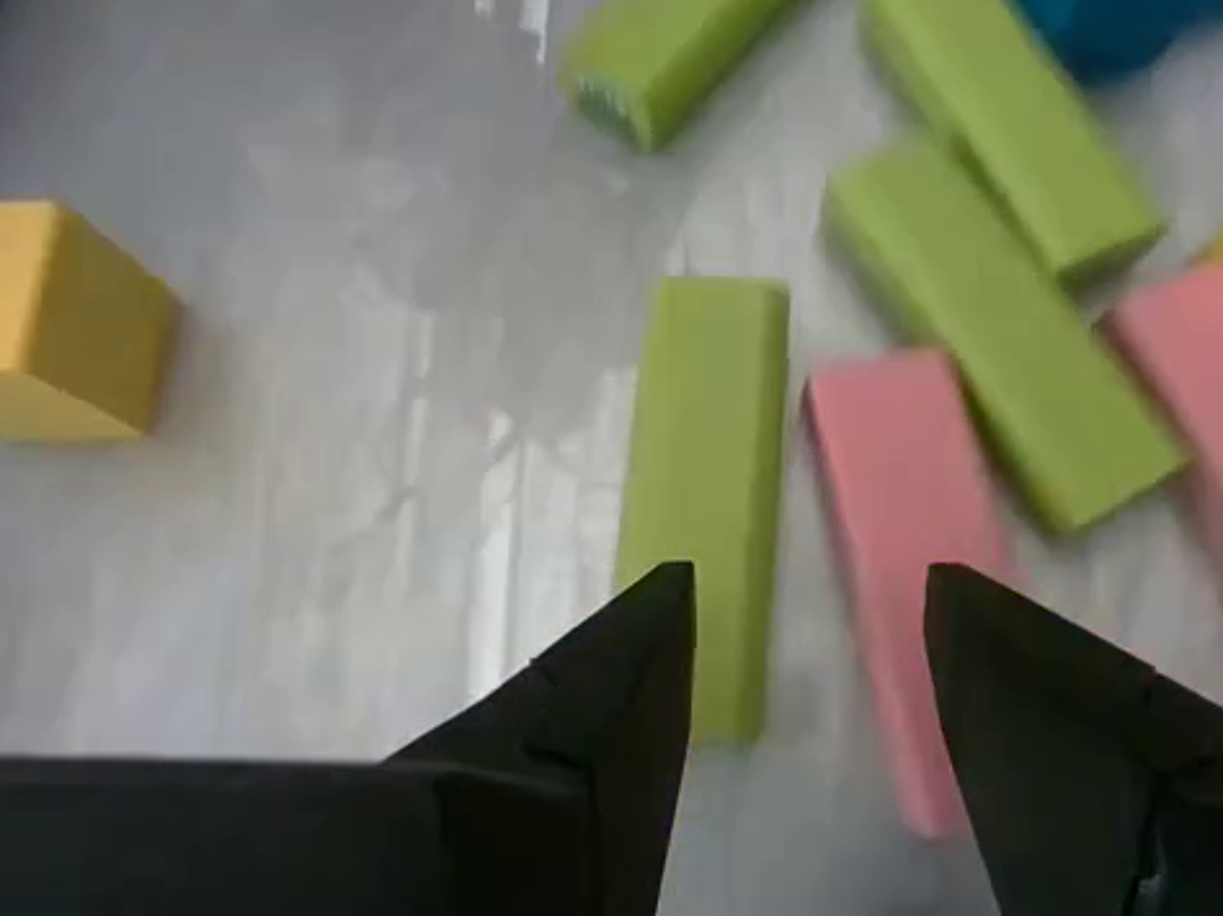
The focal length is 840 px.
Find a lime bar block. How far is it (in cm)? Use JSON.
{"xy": [705, 460], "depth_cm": 13.8}
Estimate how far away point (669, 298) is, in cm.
14.7
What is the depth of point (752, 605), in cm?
13.1
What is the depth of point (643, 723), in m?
0.08
